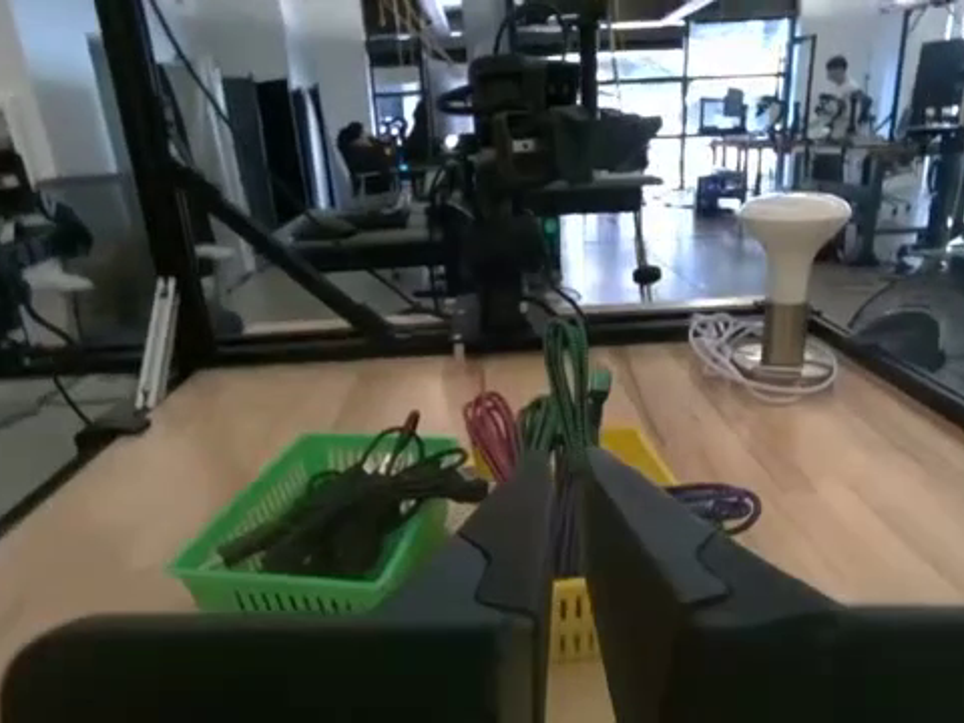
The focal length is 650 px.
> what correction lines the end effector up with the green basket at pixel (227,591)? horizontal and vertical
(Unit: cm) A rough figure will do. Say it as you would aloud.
fourteen centimetres to the left and fifteen centimetres down
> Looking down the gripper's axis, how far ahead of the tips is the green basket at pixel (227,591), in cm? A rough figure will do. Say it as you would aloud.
fifteen centimetres
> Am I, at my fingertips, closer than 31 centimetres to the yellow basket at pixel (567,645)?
yes
